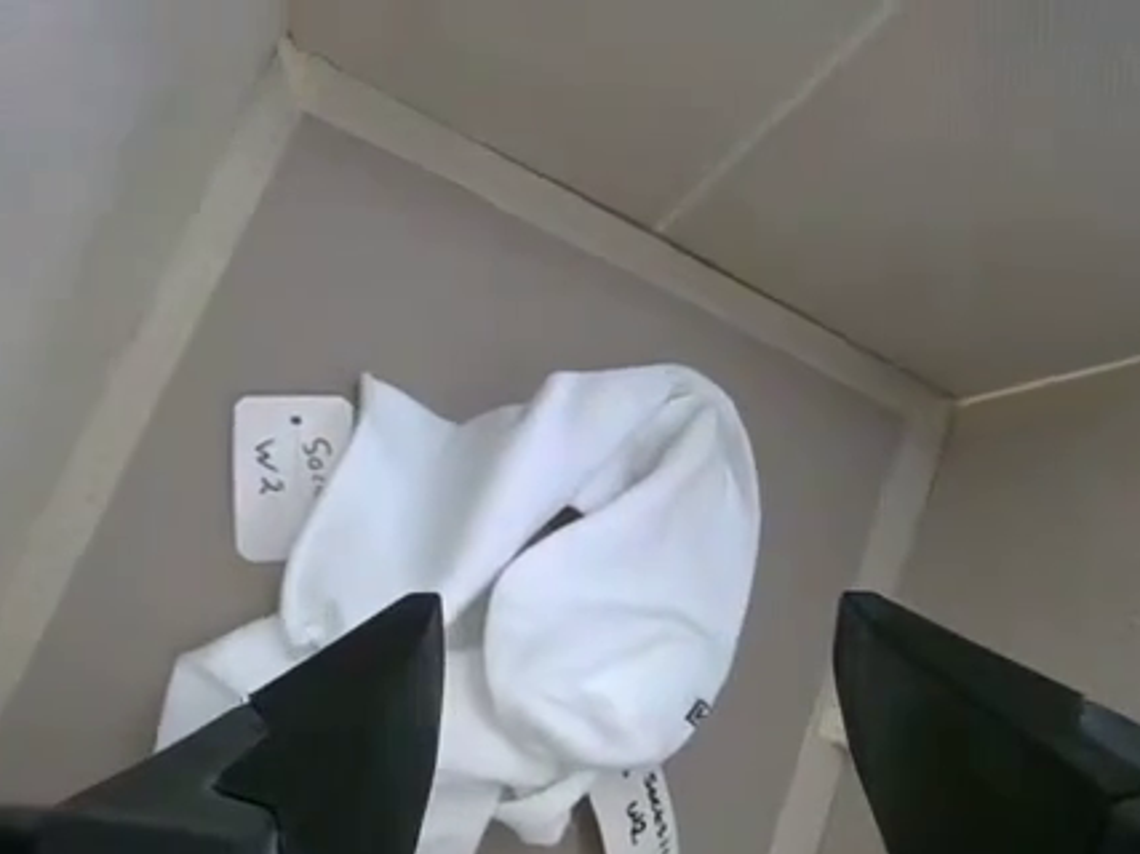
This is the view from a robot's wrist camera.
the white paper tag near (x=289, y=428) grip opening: 27 mm
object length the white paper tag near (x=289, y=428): 46 mm
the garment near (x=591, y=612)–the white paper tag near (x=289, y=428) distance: 109 mm
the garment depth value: 269 mm
